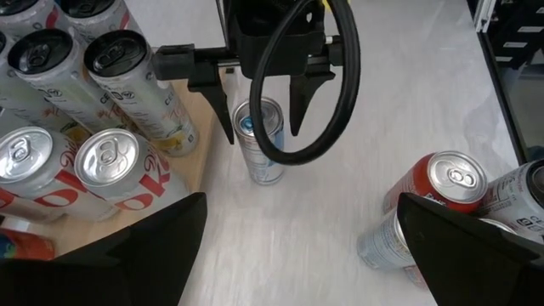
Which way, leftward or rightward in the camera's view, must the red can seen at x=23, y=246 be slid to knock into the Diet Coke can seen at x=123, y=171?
rightward

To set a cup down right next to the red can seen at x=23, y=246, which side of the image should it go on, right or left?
left

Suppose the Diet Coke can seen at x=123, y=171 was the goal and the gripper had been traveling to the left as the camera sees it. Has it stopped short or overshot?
stopped short

